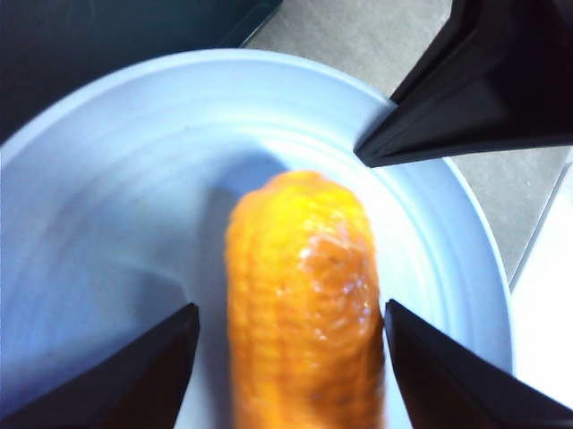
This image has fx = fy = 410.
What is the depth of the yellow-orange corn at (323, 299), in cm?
11.8
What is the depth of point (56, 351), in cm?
11.5
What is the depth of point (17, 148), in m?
0.09
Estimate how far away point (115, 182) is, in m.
0.12
